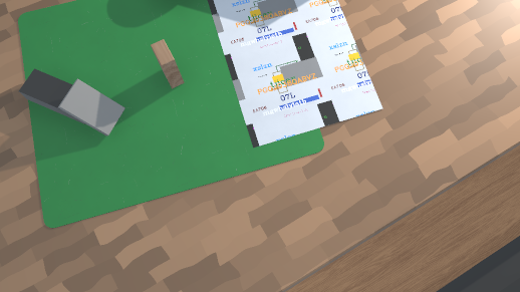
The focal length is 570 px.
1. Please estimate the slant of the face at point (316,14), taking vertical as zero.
90 deg.
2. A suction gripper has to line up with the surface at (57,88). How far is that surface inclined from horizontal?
0 deg.
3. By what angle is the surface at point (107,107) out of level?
36 deg.
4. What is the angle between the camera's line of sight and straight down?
20 deg.
